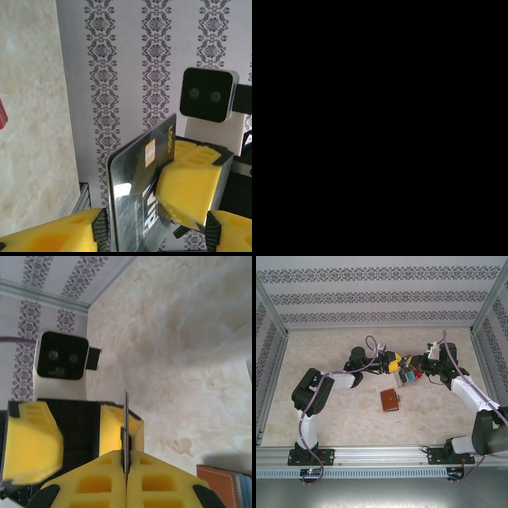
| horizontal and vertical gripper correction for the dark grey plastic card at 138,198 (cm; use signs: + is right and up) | (-0.8, 0.0) |
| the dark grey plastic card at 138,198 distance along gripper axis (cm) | 1.2 |
